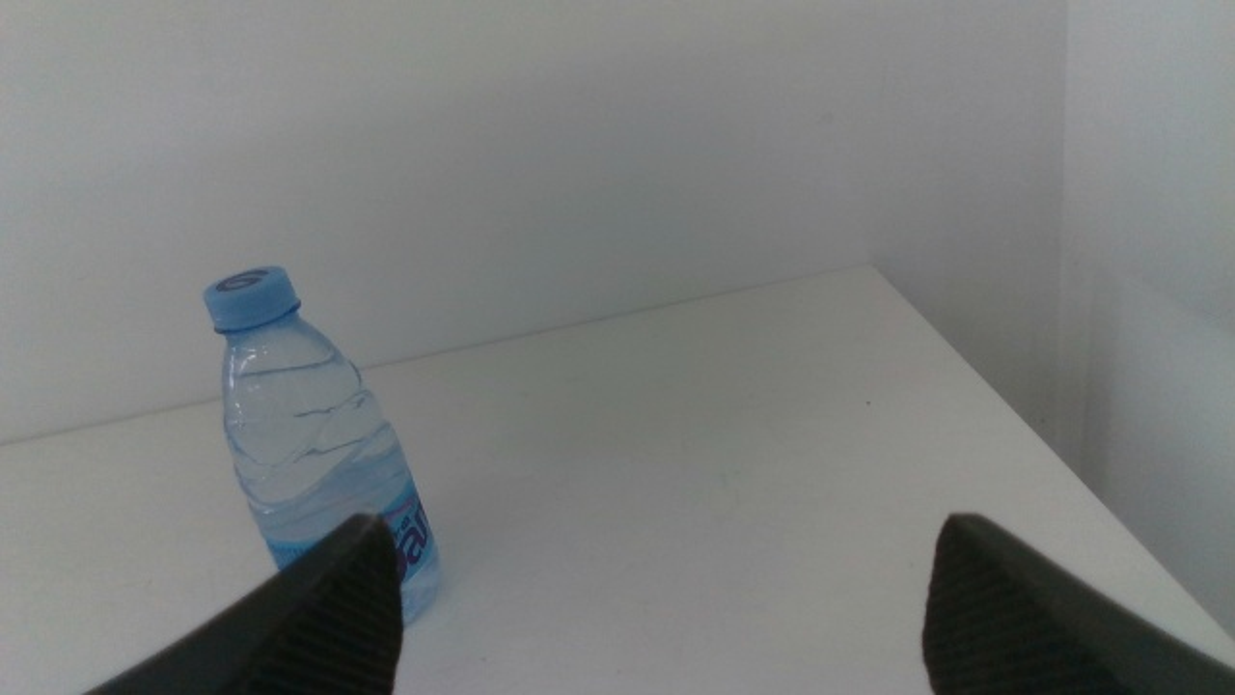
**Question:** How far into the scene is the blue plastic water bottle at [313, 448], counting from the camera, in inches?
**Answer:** 13.3 inches

